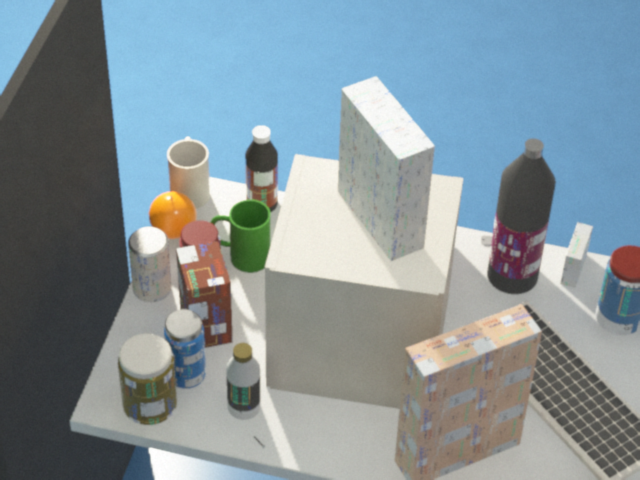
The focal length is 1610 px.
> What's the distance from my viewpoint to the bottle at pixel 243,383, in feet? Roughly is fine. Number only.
8
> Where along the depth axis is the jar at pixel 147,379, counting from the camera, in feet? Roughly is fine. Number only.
8
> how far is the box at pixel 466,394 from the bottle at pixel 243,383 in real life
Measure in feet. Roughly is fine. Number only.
1
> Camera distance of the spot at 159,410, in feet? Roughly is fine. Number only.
8
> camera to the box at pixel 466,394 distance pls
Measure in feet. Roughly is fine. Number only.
8
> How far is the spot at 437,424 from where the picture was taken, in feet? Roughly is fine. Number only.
8
